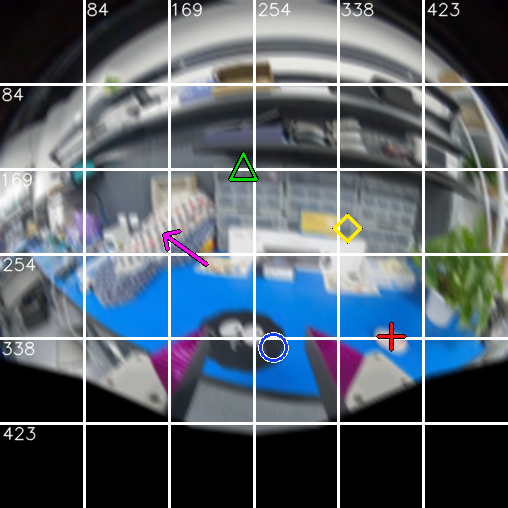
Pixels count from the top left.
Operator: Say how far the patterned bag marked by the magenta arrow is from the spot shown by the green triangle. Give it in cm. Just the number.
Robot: 40.9
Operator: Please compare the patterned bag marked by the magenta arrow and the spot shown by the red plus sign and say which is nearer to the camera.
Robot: spot shown by the red plus sign
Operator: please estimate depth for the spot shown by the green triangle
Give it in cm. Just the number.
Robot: 72.5
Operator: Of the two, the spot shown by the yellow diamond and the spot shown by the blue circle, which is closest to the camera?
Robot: spot shown by the blue circle
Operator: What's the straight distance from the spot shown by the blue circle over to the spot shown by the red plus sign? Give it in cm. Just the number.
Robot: 30.2
